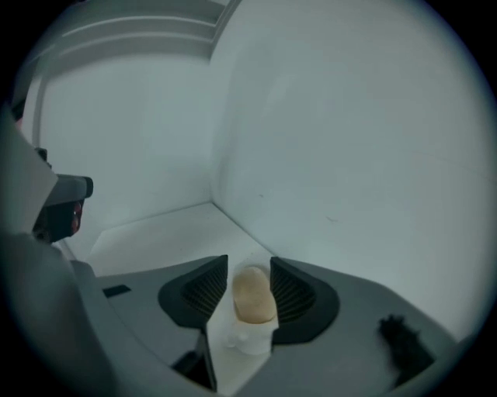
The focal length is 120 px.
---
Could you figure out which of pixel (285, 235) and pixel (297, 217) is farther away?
Pixel (285, 235)
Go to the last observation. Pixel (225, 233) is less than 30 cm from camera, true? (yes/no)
No
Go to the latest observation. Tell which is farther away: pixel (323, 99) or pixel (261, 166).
Pixel (261, 166)
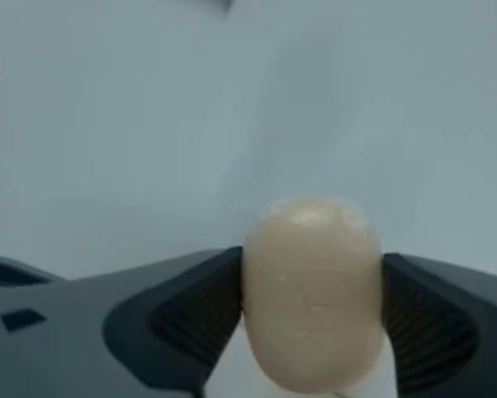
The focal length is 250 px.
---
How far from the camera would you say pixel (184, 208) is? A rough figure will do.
69 cm
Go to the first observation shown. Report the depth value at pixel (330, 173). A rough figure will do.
16 cm
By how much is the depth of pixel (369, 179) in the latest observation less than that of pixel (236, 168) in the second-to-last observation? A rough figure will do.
8 cm
